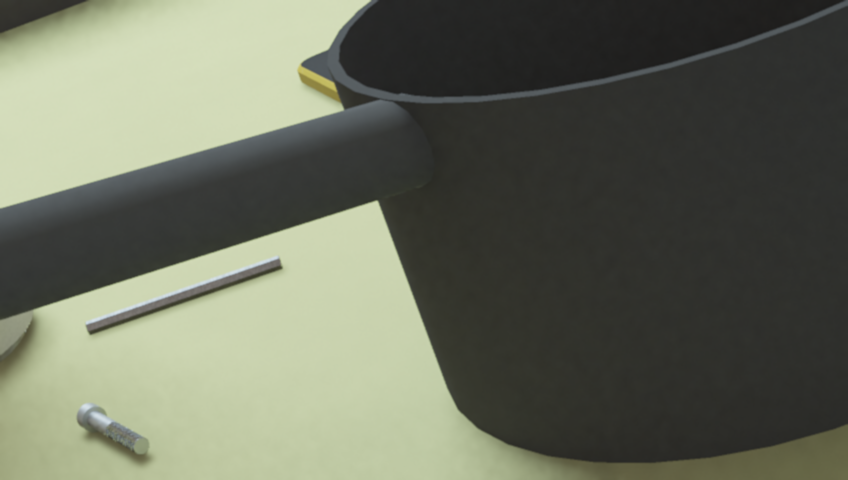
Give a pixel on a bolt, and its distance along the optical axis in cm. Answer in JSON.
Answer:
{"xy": [110, 428], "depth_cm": 54.4}

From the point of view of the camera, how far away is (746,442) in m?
0.440

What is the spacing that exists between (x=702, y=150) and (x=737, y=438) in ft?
0.236

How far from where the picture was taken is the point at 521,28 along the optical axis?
56.1cm

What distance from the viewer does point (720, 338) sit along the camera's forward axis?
0.430 meters

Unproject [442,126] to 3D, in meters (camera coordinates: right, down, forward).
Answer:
(0.004, -0.025, 0.431)

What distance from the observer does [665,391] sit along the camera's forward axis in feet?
1.439

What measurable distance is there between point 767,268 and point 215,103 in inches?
17.49

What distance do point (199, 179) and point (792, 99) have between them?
0.126m

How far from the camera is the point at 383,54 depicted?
52.4cm

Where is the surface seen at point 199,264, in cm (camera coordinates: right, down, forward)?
(-7.6, 0.8, 65.8)

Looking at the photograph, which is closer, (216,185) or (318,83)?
(216,185)

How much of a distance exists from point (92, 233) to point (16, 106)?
0.552 m

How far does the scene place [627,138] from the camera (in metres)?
0.411

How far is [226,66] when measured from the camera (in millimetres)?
879

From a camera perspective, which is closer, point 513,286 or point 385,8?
point 513,286

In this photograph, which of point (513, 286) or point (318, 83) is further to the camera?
point (318, 83)

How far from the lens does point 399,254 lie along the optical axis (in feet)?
1.606
